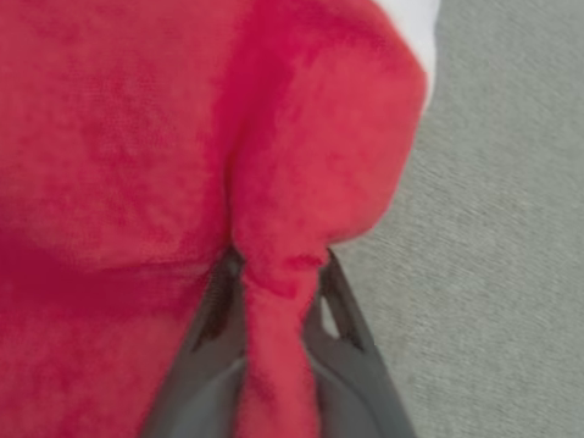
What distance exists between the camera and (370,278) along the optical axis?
0.20 m

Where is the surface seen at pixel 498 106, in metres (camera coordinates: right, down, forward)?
(0.091, -0.050, 0.264)

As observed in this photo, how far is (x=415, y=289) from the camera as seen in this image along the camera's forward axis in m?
0.21

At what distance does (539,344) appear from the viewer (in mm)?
236

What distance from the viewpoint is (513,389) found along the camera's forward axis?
22.2cm

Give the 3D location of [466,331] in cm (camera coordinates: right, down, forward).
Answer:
(6.4, 4.1, 21.7)

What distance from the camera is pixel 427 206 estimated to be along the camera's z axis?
0.733 feet

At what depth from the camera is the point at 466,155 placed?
9.55 inches

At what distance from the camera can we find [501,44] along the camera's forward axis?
0.921ft

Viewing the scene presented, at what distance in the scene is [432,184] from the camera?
228 mm

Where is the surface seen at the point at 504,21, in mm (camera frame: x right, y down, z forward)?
(102, -95, 288)

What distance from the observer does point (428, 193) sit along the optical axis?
0.739 feet
